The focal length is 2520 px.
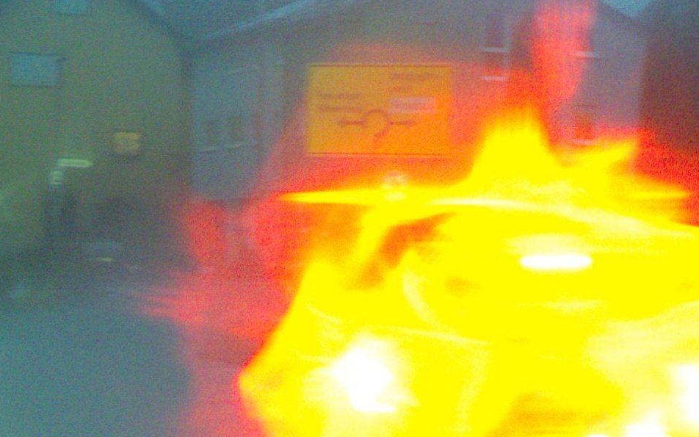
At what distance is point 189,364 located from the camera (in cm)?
3218

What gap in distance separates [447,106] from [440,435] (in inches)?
935

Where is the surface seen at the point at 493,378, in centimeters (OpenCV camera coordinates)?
(48, 53, 843)

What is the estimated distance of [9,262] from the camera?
37.6 m

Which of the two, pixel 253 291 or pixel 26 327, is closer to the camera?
pixel 253 291

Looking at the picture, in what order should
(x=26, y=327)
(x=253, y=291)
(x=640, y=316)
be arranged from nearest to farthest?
1. (x=640, y=316)
2. (x=253, y=291)
3. (x=26, y=327)

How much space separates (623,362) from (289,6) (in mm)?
24054

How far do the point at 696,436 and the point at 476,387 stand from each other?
748 millimetres

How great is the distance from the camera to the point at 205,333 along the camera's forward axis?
32111 mm

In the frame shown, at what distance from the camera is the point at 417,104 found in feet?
105

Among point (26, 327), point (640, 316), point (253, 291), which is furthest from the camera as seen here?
point (26, 327)

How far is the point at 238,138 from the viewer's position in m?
32.2

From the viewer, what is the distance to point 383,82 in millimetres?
32158

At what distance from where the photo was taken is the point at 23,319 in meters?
37.5

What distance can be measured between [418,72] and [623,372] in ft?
78.5

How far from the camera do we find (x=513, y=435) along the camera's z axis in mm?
8367

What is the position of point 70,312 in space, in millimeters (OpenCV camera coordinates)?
(-4172, 1397, 37644)

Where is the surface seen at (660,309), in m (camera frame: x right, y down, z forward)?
(1.03, 0.30, 8.38)

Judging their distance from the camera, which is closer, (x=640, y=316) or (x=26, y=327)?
(x=640, y=316)

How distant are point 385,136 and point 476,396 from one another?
23780 millimetres

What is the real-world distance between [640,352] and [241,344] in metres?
23.9

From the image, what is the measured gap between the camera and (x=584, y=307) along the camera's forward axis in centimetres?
847
